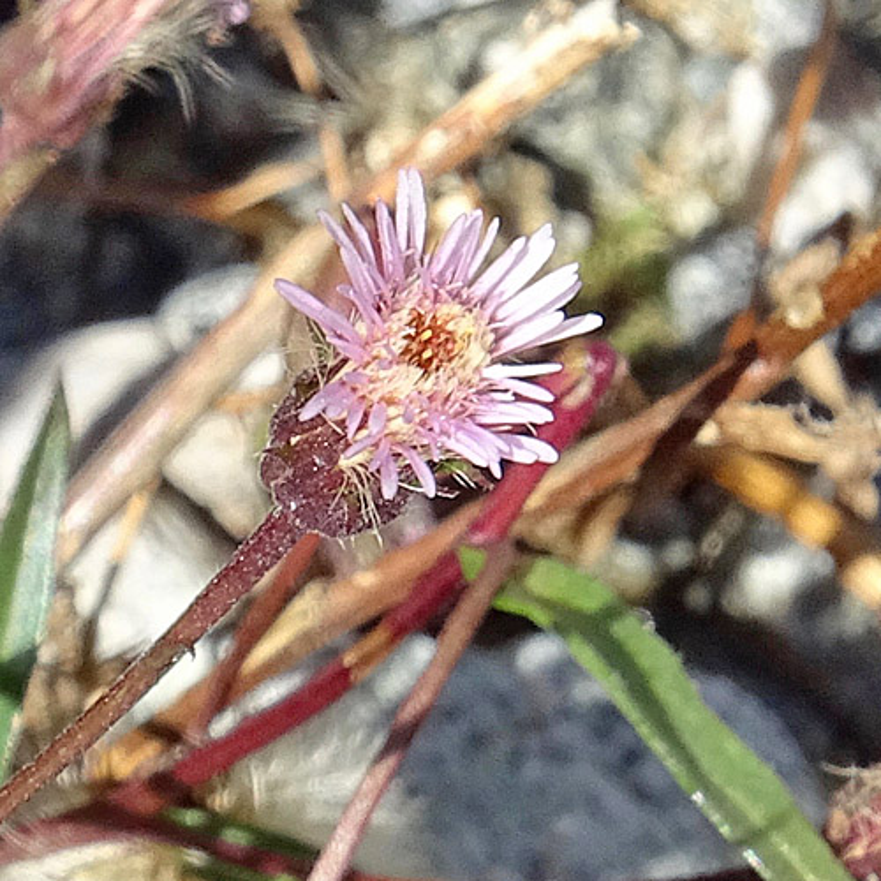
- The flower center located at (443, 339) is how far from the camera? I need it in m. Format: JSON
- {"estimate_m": 0.072}
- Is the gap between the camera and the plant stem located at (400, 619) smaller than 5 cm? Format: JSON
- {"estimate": false}
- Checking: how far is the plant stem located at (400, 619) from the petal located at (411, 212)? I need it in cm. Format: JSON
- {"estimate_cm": 2.4}
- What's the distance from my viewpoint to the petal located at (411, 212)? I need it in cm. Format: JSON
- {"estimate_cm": 7.4}
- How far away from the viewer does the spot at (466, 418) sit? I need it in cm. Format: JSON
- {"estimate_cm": 7.2}
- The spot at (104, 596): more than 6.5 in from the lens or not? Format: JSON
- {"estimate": false}
